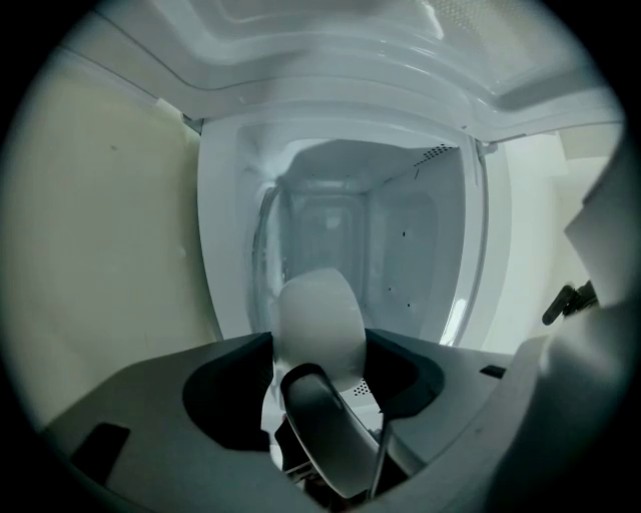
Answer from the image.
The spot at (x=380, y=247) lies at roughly 296 mm from the camera.
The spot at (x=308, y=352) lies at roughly 72 mm from the camera.
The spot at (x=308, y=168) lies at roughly 214 mm from the camera.
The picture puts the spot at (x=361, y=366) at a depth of 74 mm.
